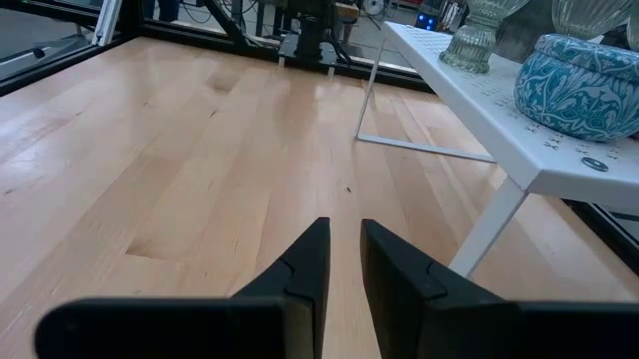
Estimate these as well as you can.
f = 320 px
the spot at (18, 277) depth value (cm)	21
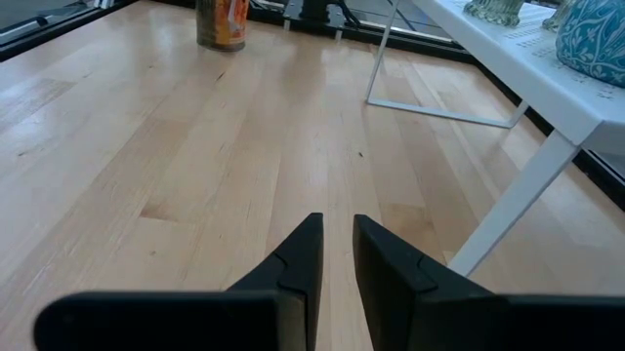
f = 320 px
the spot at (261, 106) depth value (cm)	38
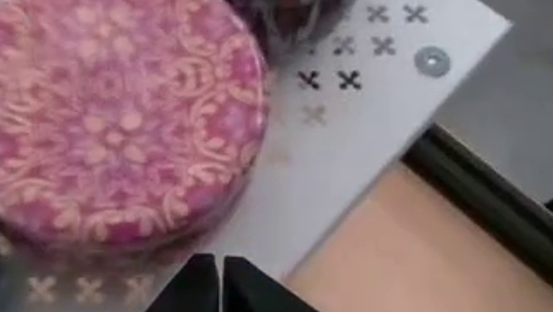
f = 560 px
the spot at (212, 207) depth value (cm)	10
